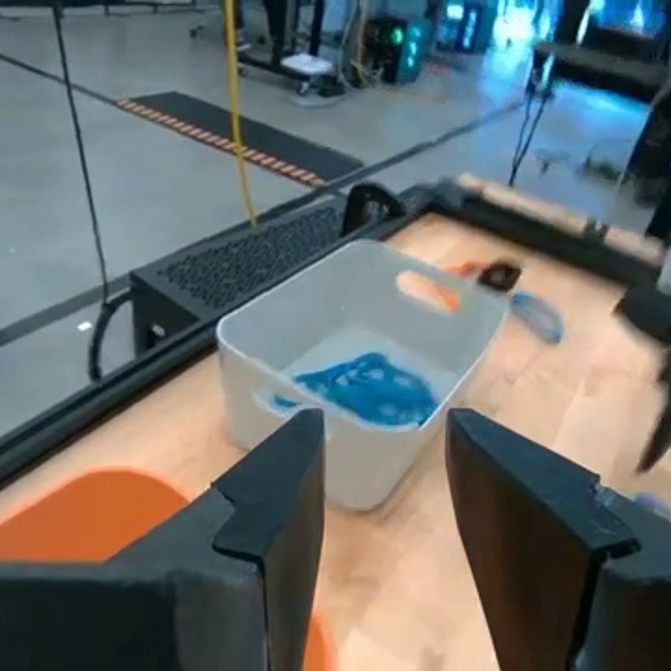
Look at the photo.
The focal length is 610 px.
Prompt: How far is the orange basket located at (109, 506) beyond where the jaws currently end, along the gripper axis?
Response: 5.4 inches.

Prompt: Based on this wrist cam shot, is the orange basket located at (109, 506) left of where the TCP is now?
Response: Yes.

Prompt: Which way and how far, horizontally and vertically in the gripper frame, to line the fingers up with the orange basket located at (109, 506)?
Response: 4.5 inches left, 4.4 inches down.

